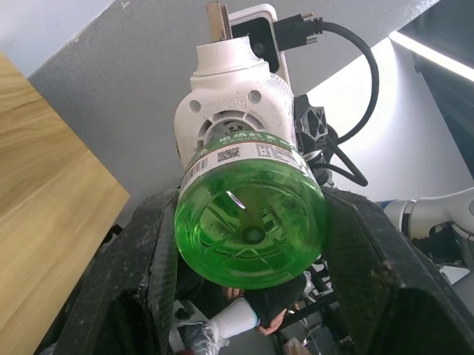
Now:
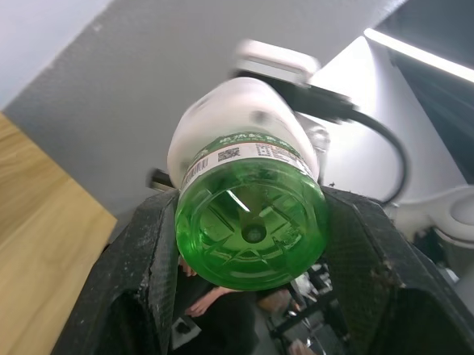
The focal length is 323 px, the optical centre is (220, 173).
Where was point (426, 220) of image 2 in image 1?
[444, 216]
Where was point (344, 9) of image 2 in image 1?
[375, 3]
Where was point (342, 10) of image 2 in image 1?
[373, 4]
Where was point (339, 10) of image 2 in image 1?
[370, 5]
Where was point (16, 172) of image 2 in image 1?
[37, 137]
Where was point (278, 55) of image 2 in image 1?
moved
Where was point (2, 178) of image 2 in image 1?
[23, 141]
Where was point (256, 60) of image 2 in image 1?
moved
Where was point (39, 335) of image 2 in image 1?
[50, 292]
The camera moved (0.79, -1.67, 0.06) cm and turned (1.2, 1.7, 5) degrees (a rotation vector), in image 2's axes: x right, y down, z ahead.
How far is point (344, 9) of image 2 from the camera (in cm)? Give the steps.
In image 1: (375, 3)
Lens distortion: small
Without the rotation = (375, 3) rotated by (-1.2, -1.7, -5) degrees = (347, 2)
Shift in y = 2 - 9 = -7 px, too small to triangulate
Depth ≈ 69.1 cm
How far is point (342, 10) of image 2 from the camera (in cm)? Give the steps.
In image 1: (373, 4)
Lens distortion: small
Without the rotation = (373, 4) rotated by (-1.2, -1.7, -5) degrees = (345, 3)
Shift in y = 3 - 10 = -7 px, too small to triangulate
Depth ≈ 69.1 cm
